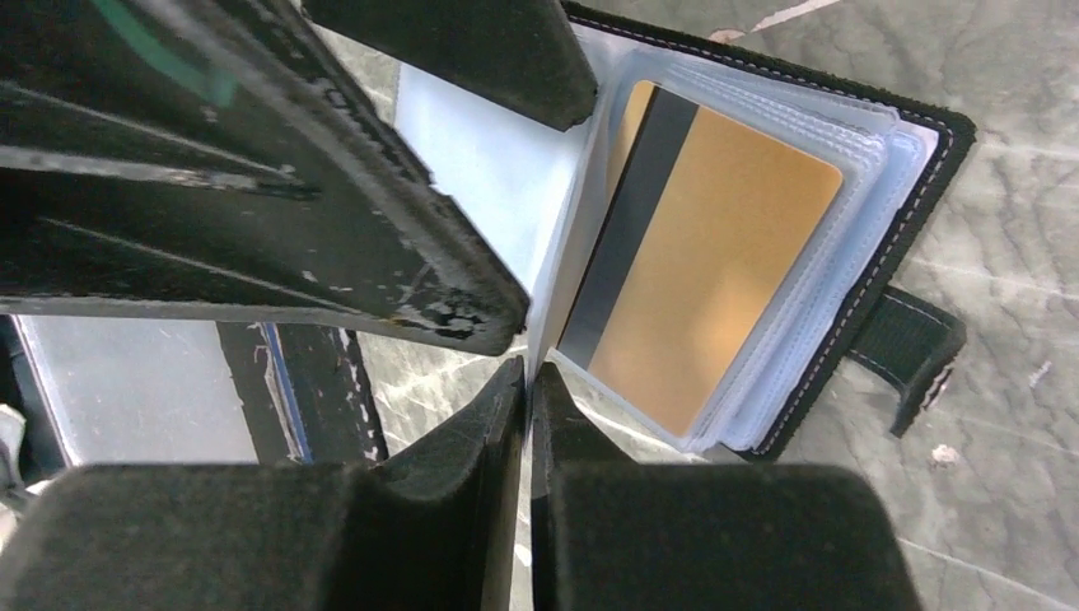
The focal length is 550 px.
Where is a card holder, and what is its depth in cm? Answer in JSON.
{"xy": [522, 172], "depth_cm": 16.3}
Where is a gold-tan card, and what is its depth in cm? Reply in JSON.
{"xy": [720, 194], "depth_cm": 13.0}
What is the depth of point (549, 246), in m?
0.166
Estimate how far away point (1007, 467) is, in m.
0.133
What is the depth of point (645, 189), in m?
0.140
